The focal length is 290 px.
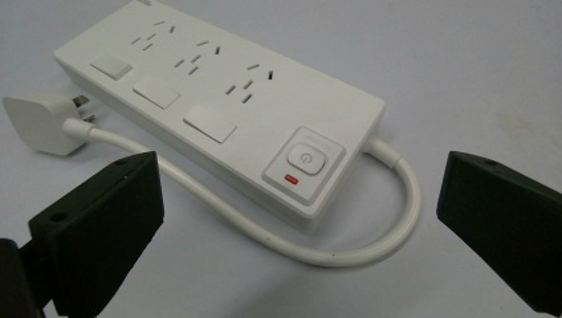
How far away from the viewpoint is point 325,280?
0.458 feet

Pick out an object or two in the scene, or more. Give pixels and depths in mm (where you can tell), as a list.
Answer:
- power strip (219, 100): 170 mm
- cord (277, 244)
- plug (40, 122): 165 mm
- power button (305, 159): 144 mm

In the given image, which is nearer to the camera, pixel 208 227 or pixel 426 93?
pixel 208 227

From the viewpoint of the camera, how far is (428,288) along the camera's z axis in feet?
0.446

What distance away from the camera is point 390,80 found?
0.205 meters

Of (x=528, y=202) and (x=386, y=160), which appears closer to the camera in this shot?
(x=528, y=202)

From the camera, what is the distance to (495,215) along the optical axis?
74 mm

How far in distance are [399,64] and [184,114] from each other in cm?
15.8

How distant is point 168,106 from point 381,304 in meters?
0.154

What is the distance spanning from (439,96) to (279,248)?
0.150 metres

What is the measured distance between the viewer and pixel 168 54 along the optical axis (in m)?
0.192

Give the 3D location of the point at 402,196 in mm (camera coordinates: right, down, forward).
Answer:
(68, 21, 159)

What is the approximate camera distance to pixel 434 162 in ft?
0.556

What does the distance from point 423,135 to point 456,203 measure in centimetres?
10.5

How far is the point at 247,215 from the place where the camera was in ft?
0.520

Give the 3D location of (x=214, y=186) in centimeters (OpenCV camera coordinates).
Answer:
(-3.8, 1.6, 16.8)

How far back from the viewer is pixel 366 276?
5.50 inches

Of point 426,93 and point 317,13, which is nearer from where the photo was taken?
point 426,93
